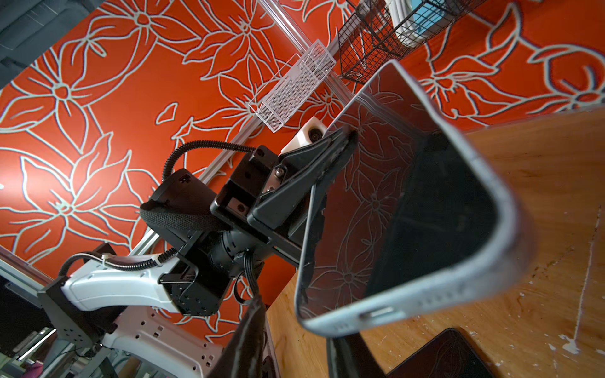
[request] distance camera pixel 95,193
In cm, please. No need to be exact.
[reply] 61
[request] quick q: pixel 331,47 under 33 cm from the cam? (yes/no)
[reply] No.
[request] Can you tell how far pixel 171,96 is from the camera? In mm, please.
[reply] 659
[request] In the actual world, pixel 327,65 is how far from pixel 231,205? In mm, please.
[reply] 627
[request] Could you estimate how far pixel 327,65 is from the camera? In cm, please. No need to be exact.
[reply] 66
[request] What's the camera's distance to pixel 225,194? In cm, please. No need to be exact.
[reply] 16
